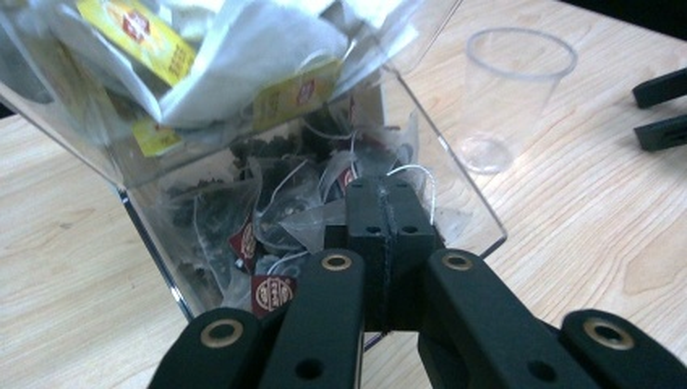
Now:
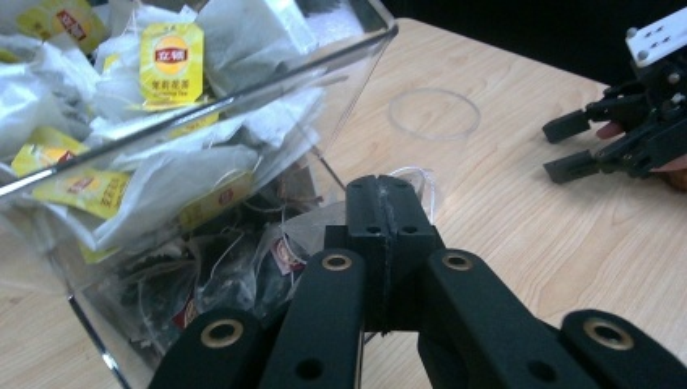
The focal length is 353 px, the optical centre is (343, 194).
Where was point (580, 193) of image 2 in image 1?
[677, 164]
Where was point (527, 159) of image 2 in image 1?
[611, 124]
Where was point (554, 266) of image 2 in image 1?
[645, 239]
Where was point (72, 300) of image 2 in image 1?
[126, 204]
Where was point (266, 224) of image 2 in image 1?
[332, 152]
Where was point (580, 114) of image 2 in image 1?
[682, 74]
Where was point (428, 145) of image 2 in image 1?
[513, 86]
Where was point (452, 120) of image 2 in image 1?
[537, 66]
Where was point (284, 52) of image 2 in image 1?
out of view
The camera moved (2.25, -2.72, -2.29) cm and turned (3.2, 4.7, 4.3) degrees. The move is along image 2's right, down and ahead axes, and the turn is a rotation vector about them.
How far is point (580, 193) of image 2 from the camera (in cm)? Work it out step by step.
Match in image 1: (677, 164)
Lens distortion: small
Without the rotation = (677, 164) rotated by (-3.2, -4.7, -4.3) degrees = (622, 163)
Disparity in x = 622 - 580 = 42 px
Pixels from centre = 622 - 343 = 279 px
Depth = (focal length × move right - pixels from centre × move ahead) / disparity = (353 × 2.25 - 279 × (-2.29)) / 42 = (794.25 - (-638.91)) / 42 = 1433.16 / 42 = 34.1 cm
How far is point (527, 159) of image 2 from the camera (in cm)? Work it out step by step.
Match in image 1: (611, 124)
Lens distortion: small
Without the rotation = (611, 124) rotated by (-3.2, -4.7, -4.3) degrees = (561, 130)
Disparity in x = 561 - 527 = 34 px
Pixels from centre = 561 - 343 = 218 px
Depth = (focal length × move right - pixels from centre × move ahead) / disparity = (353 × 2.25 - 218 × (-2.29)) / 34 = (794.25 - (-499.22)) / 34 = 1293.47 / 34 = 38.0 cm
